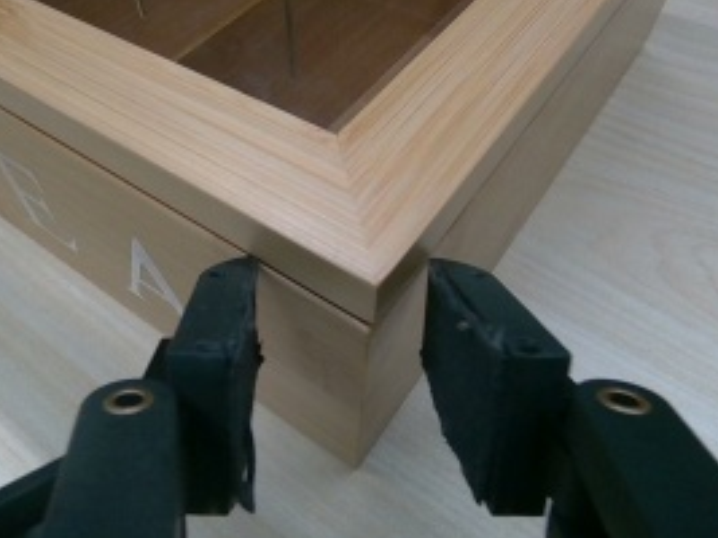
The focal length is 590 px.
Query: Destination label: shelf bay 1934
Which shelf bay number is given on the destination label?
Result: Bay 1934
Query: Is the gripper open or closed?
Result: It is open.
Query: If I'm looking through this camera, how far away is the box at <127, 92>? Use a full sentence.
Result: From the look of it, the box at <127, 92> is 9.7 cm from the camera.
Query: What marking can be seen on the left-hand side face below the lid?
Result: There are pale capital letters on it, including an A.
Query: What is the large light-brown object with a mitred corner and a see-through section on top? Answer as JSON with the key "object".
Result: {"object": "wooden box"}
